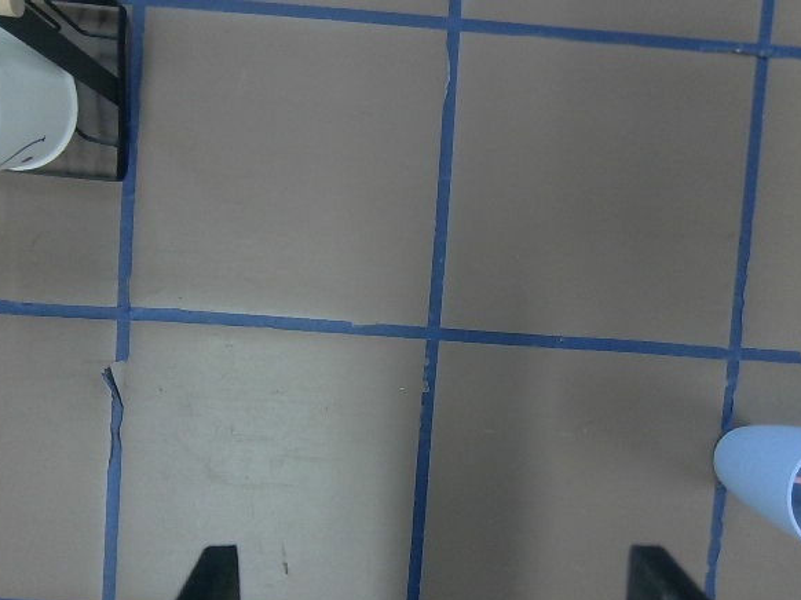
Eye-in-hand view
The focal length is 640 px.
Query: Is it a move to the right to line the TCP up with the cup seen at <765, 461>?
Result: yes
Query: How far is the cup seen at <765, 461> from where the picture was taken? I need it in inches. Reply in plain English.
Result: Around 17.0 inches.
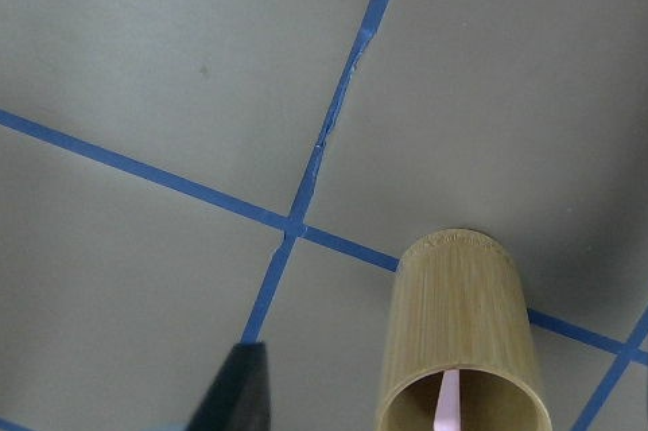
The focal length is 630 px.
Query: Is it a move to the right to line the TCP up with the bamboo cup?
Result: yes
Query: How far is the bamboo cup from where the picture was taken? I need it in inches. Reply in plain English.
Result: Around 12.4 inches.
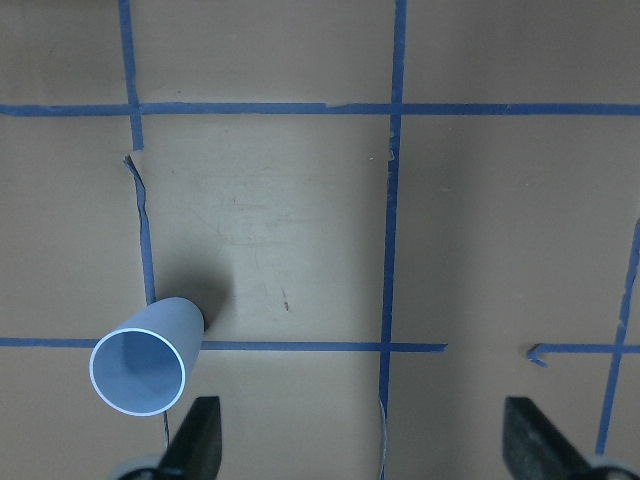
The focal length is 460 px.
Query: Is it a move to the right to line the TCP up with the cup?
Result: no
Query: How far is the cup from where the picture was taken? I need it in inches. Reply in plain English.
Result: Around 17.2 inches.
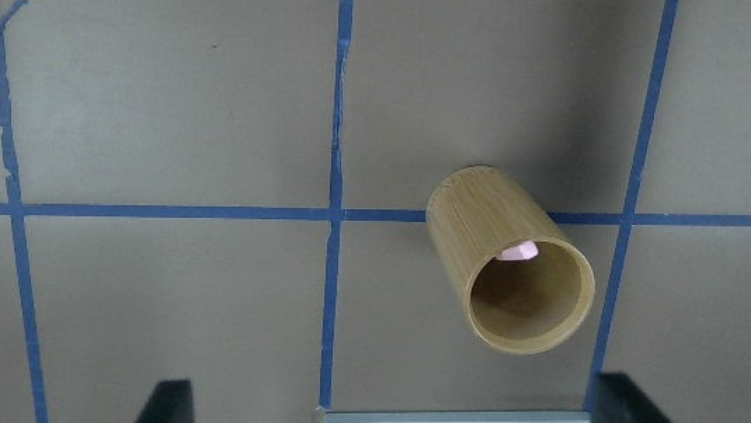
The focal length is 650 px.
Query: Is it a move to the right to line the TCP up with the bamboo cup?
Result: yes
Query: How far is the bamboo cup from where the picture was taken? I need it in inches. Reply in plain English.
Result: Around 17.6 inches.
